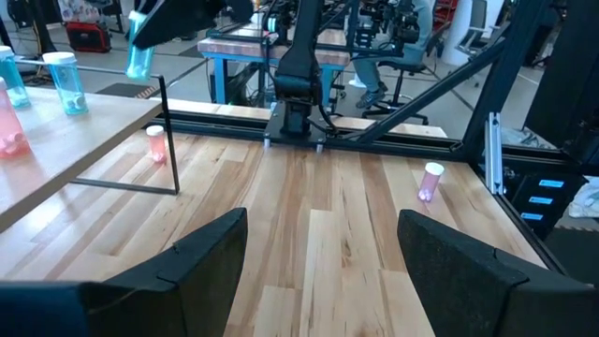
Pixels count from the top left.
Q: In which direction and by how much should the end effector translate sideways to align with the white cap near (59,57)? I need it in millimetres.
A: Left 262 mm.
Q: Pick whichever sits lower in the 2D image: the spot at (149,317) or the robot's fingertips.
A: The spot at (149,317).
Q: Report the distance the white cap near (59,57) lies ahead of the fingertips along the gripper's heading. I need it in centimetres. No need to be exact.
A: 24 cm.
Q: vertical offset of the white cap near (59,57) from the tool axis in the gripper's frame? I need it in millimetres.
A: Up 60 mm.
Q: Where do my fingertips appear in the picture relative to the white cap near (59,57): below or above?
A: Below.
